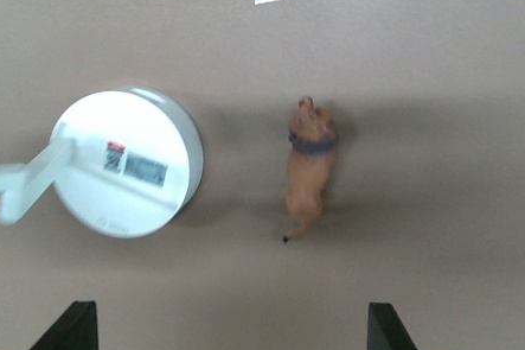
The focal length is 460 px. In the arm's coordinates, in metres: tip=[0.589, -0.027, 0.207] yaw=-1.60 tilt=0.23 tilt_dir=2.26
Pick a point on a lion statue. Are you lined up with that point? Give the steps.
Lion statue: at (307, 171)
Going straight down, the gripper lands at: (289, 171)
Gap right in the image ≈ 0.013 m
Gap up in the image ≈ 0.002 m
Image right, in the arm's axes = (cos(yaw), sin(yaw)) = (cos(-1.60), sin(-1.60)) = (-0.029, -1.000)
Image up, in the arm's axes = (-sin(yaw), cos(yaw)) = (1.000, -0.029)
Move = gap right · image right + gap up · image up = 0.013 · (-0.029, -1.000) + 0.002 · (1.000, -0.029) = (0.002, -0.013) m
Target = tip + move = (0.589, -0.027) + (0.002, -0.013) = (0.591, -0.040) m
Distance to move = √(0.002² + (-0.013)²) = 0.013 m
Lined up (within 0.02 m)? 0.013 < 0.02, so yes
